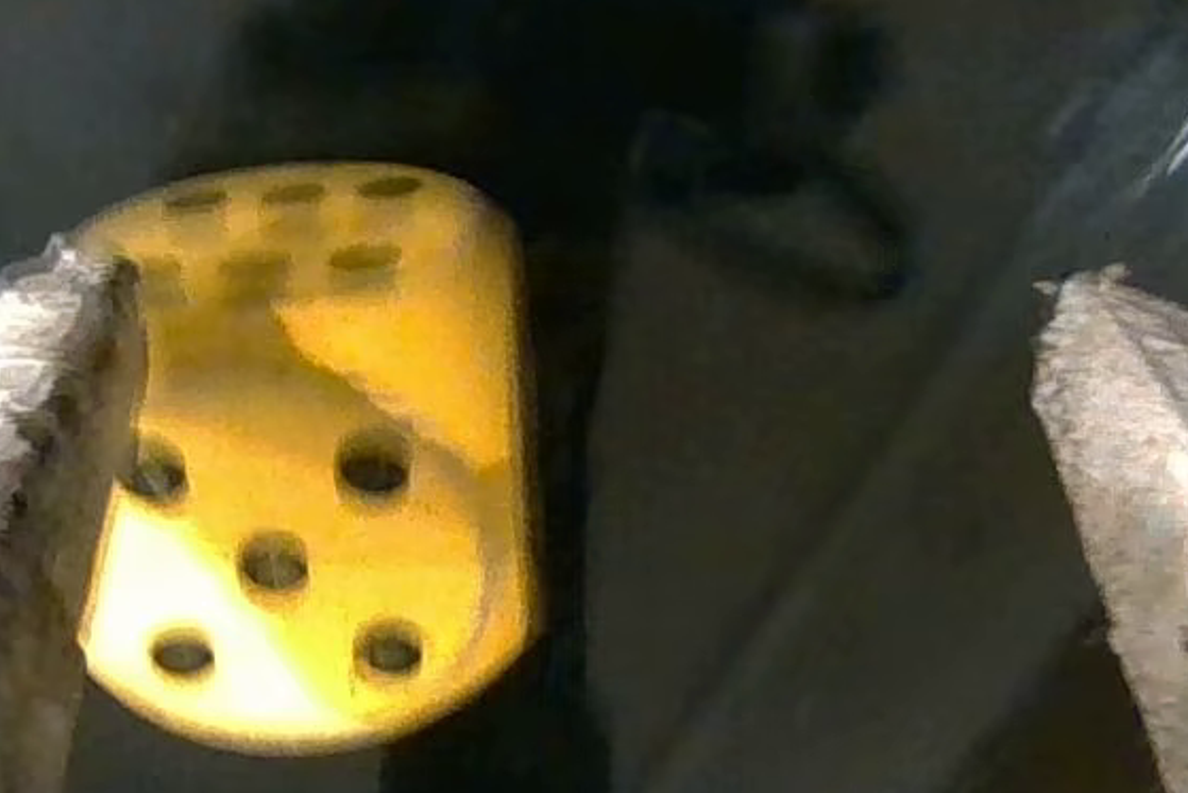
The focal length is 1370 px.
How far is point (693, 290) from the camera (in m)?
0.18
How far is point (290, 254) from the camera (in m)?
0.16
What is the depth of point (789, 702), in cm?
21.2
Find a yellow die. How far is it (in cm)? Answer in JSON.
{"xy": [311, 460], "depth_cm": 14.7}
